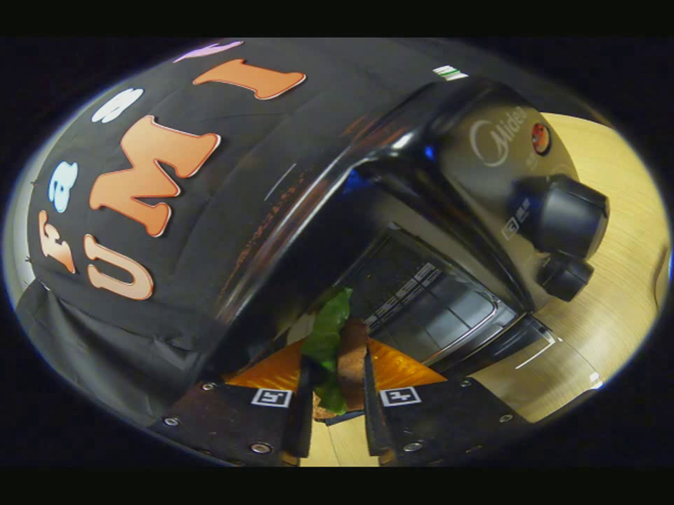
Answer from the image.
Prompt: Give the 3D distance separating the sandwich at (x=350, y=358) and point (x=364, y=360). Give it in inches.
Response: approx. 0.3 in

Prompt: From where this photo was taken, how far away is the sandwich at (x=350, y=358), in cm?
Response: approx. 10.3 cm

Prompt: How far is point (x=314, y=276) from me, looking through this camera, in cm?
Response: approx. 7.5 cm

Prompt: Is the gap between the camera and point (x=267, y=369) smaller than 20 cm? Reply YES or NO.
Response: YES

